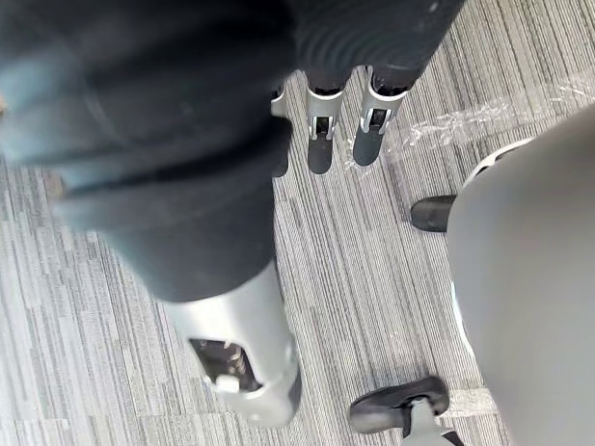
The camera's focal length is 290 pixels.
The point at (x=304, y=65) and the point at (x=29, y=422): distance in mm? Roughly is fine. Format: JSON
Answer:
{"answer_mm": 1497}
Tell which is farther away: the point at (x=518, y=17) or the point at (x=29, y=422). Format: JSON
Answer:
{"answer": "point at (x=29, y=422)"}
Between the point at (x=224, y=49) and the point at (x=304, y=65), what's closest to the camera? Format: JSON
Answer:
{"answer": "point at (x=224, y=49)"}
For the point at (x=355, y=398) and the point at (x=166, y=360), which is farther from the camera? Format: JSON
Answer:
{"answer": "point at (x=166, y=360)"}
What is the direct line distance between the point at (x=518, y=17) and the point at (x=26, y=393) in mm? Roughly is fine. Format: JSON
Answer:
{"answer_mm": 1678}
